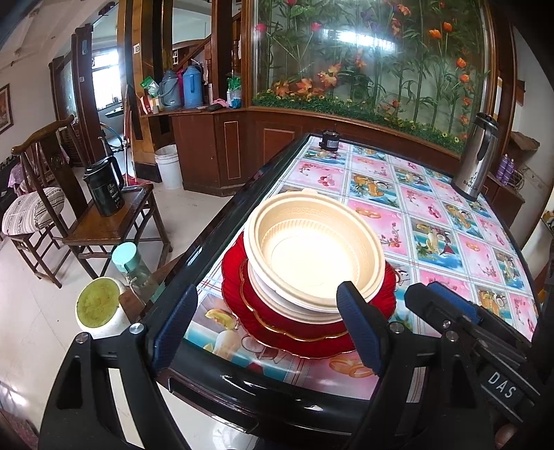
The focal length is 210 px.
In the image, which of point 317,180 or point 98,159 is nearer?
point 317,180

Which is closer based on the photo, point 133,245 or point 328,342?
point 328,342

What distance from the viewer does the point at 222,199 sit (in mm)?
1751

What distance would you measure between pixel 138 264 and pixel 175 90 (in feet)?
5.283

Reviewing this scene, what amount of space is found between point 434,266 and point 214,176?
1642 millimetres

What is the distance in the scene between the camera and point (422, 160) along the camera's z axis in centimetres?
113.6

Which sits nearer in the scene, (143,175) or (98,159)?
(143,175)

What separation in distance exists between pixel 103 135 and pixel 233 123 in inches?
107.69

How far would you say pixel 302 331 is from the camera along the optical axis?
0.619 ft

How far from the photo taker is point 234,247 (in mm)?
258

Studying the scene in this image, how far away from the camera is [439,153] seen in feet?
3.427

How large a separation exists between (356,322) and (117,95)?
5.568 meters

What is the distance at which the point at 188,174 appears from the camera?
5.805ft

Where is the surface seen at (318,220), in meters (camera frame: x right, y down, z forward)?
(0.065, -0.008, 0.262)

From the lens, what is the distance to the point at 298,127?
53.58 inches

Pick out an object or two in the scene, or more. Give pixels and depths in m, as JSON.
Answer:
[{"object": "table", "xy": [433, 194], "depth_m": 0.480}, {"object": "red plates", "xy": [277, 332], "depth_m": 0.187}]

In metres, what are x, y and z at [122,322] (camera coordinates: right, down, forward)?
(-0.481, 0.321, 0.542)

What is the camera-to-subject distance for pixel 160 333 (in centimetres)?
7.0
